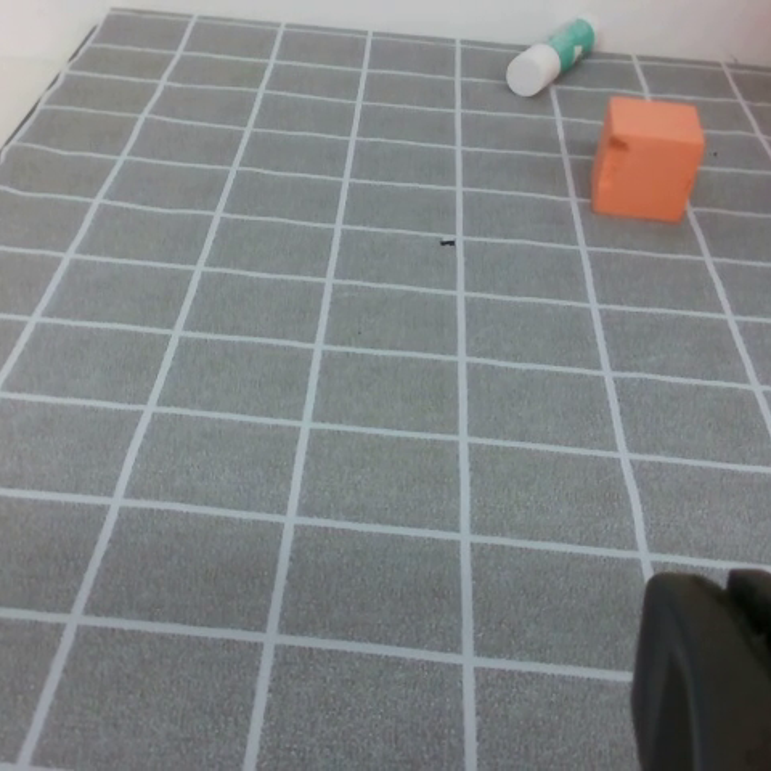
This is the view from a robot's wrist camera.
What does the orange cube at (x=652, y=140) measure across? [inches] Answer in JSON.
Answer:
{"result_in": 1.6}
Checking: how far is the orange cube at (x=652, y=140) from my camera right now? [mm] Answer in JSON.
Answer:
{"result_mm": 393}
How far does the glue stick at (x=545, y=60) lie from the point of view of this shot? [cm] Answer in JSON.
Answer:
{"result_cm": 50.0}
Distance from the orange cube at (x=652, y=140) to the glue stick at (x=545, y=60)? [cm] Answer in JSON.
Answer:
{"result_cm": 12.9}
